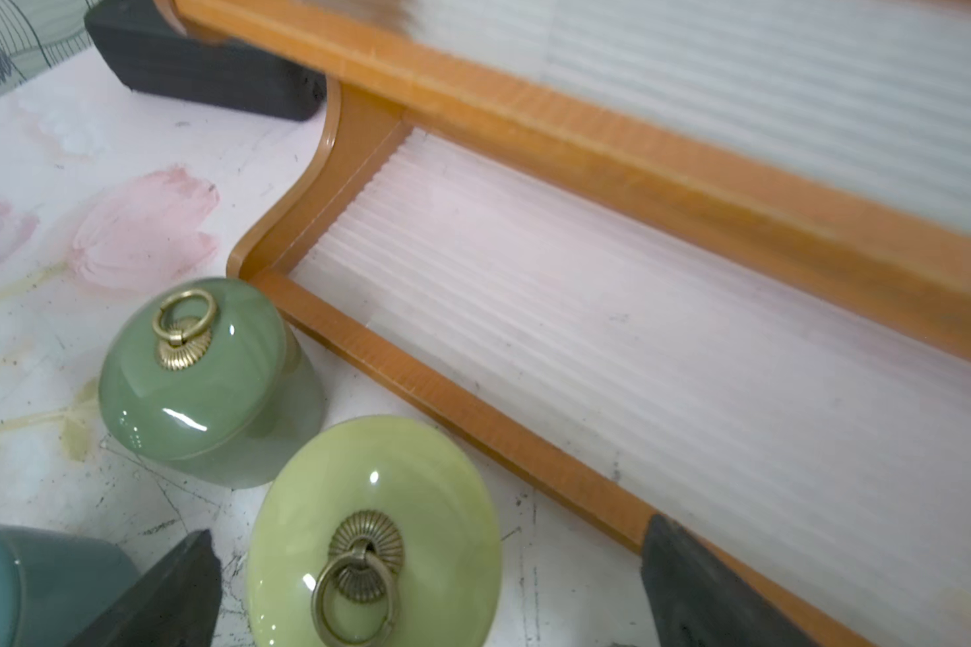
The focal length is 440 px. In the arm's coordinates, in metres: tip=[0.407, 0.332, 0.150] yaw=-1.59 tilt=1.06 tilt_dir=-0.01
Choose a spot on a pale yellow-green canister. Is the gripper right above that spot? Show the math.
Pale yellow-green canister: at (377, 543)
Where the gripper would land: (432, 569)
Error right in the picture ≈ -0.016 m
Error up in the picture ≈ 0.006 m
Picture right, in the arm's axes = (cos(yaw), sin(yaw)) = (cos(-1.59), sin(-1.59)) = (-0.019, -1.000)
Picture up, in the arm's axes = (-sin(yaw), cos(yaw)) = (1.000, -0.019)
Move = error right * picture right + error up * picture up = -0.016 * (-0.019, -1.000) + 0.006 * (1.000, -0.019) = (0.006, 0.016) m
New position = tip + move = (0.407, 0.332) + (0.006, 0.016) = (0.413, 0.348) m
Length of the move = sqrt(0.006^2 + 0.016^2) = 0.017 m
Lined up (within 0.02 m)? 0.017 < 0.02, so yes
